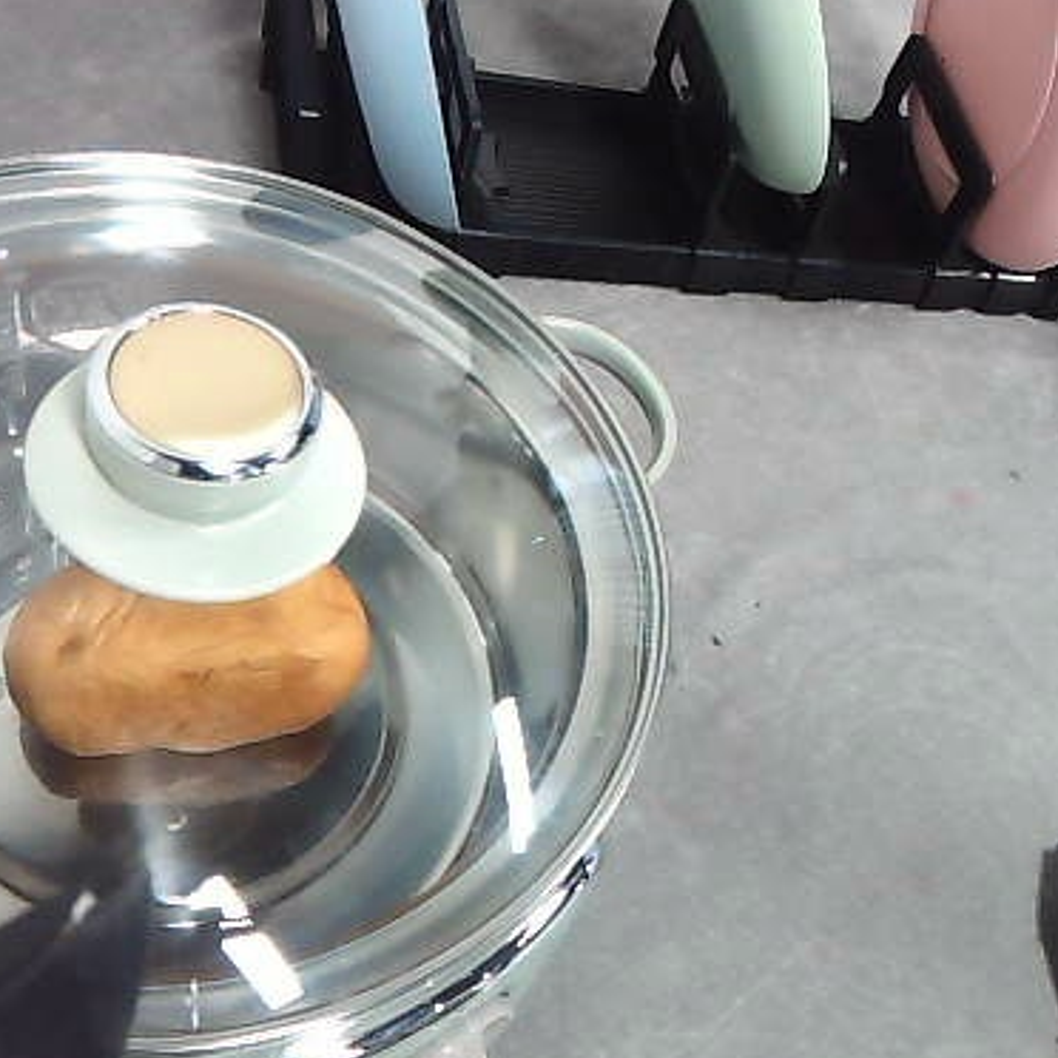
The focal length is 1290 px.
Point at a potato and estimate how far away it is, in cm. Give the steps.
Position in the image: (194, 661)
Edges: (7, 661), (368, 661)
Size in pixels = 368 - 7 = 361 px
True size ≈ 9.4 cm
Distance from the camera = focal length * true size / size in pixels = 1290 * 9.4 / 361 = 33.6 cm
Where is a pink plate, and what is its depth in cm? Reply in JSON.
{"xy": [1048, 66], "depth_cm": 55.7}
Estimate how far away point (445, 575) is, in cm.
43.3
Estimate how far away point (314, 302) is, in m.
0.389
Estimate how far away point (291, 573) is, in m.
0.281
